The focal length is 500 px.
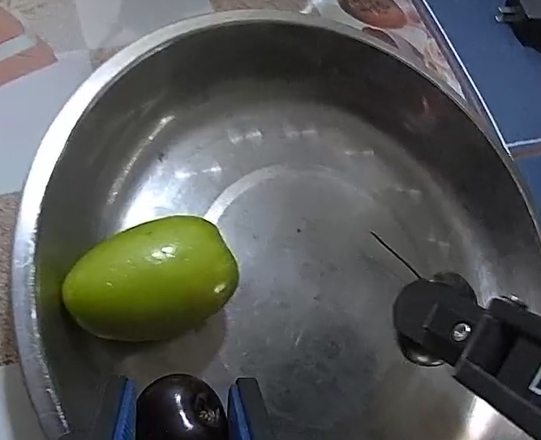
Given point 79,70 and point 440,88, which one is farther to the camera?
point 440,88

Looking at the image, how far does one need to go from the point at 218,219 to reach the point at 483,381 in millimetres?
129

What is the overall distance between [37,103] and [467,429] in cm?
23.3

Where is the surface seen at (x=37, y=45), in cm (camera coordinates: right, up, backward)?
(-9.8, 7.8, -19.1)

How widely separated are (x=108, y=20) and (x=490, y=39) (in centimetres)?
29.1

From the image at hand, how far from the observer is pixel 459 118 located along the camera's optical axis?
0.774ft

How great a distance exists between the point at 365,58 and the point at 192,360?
0.515ft

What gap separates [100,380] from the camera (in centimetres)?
14.4

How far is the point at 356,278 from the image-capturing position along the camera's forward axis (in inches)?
8.27

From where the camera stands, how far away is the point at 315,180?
0.220 m

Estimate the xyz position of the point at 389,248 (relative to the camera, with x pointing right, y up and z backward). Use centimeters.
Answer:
(5.5, -1.2, -22.3)

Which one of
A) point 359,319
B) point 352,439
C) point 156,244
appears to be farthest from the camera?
point 359,319

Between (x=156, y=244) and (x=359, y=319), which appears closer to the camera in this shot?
(x=156, y=244)

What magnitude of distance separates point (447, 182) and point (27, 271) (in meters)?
0.202

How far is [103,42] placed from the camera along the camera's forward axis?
0.204 metres

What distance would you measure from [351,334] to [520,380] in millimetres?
123

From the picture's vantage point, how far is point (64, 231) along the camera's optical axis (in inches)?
5.73

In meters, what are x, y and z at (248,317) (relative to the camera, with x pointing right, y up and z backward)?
(-0.008, -0.036, -0.183)

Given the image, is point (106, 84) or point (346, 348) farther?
point (346, 348)

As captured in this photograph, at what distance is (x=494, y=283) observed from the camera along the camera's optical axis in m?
0.234

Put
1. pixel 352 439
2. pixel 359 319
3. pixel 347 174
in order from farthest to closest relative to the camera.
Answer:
pixel 347 174 → pixel 359 319 → pixel 352 439

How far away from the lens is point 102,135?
0.164m

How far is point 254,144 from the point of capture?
8.43 inches
